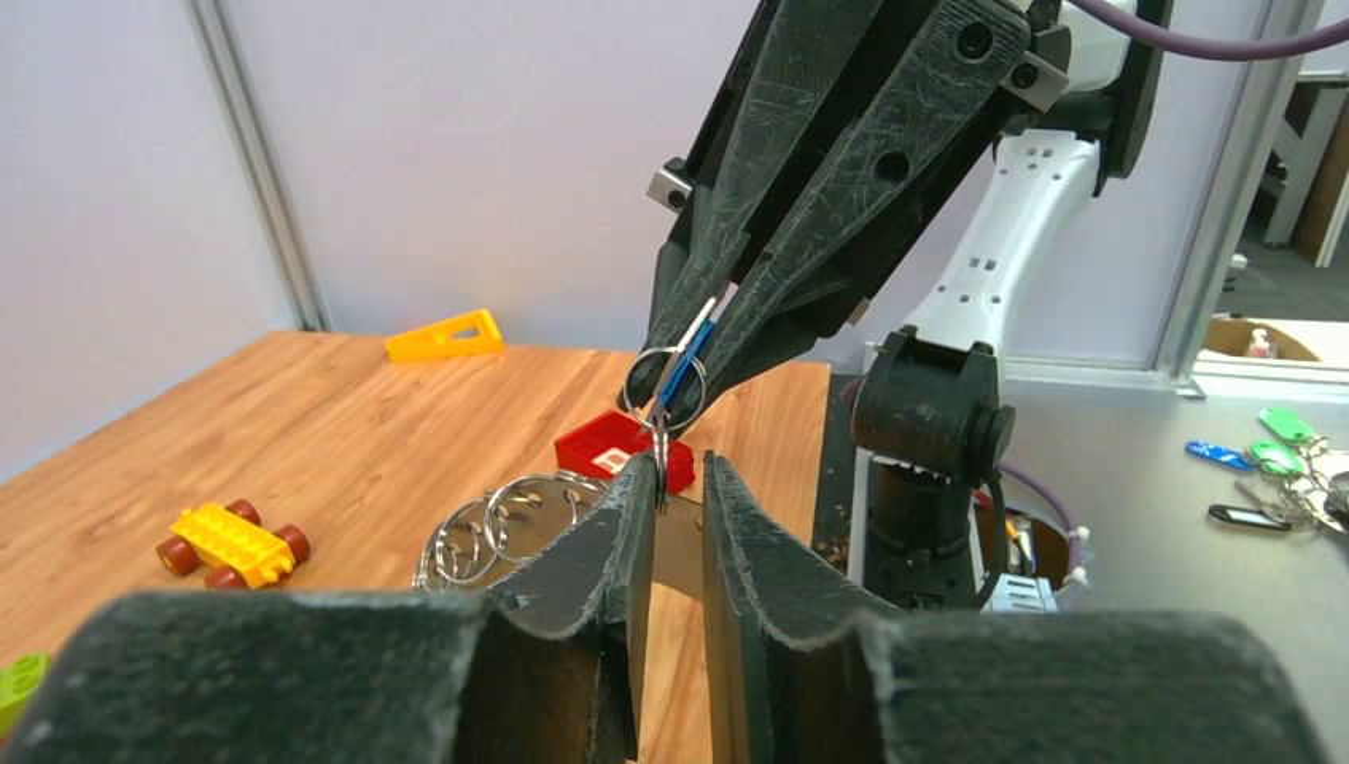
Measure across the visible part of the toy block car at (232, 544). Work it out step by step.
True size ≈ 10.5 cm
Opposite edges: (159, 544), (309, 544)
Size in the image = 309 - 159 = 150 px
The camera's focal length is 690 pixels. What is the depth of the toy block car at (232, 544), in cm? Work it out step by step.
Distance = focal length × true size / size in the image = 690 × 10.5 / 150 = 48.3 cm
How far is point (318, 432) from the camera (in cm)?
65.3
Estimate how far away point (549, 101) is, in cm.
71.7
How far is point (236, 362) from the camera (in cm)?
79.5
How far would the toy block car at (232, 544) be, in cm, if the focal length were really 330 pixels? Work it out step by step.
Distance = focal length × true size / size in the image = 330 × 10.5 / 150 = 23.1 cm
